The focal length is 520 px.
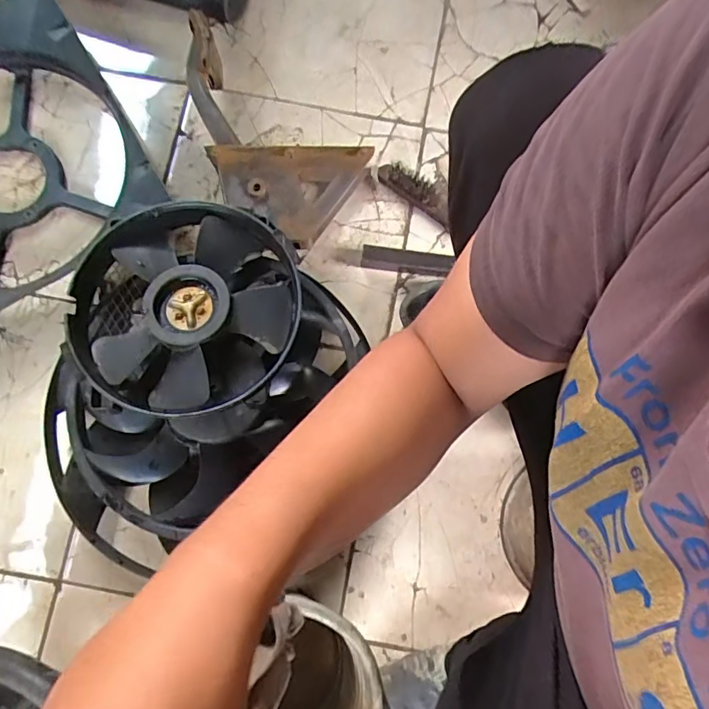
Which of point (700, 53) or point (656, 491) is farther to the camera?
point (656, 491)

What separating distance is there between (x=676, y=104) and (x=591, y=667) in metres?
0.315

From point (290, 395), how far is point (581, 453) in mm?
481

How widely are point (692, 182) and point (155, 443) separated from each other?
0.658 metres

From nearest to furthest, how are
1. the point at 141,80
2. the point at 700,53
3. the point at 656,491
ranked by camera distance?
the point at 700,53
the point at 656,491
the point at 141,80

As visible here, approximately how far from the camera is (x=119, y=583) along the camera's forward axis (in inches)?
28.74

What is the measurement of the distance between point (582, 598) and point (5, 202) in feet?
3.027

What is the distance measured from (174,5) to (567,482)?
88.9 cm

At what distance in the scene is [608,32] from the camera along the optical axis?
793 mm

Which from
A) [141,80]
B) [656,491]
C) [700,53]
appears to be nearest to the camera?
[700,53]

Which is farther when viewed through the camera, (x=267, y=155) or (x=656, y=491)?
(x=267, y=155)

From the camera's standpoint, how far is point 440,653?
695 mm

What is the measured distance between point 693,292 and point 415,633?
660mm

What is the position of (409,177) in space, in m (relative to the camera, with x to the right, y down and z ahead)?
(0.084, -0.268, 0.788)

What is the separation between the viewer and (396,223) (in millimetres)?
817

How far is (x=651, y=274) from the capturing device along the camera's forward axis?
0.234 meters

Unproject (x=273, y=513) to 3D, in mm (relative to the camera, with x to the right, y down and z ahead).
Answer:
(-40, 79, 258)

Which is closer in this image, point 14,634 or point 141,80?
point 14,634

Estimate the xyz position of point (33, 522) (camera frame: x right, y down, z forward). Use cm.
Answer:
(-45.4, 23.7, 73.5)

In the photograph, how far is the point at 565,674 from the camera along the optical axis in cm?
37.2

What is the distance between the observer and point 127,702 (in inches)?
7.97

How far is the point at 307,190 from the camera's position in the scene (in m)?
0.809

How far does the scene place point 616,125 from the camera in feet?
0.769
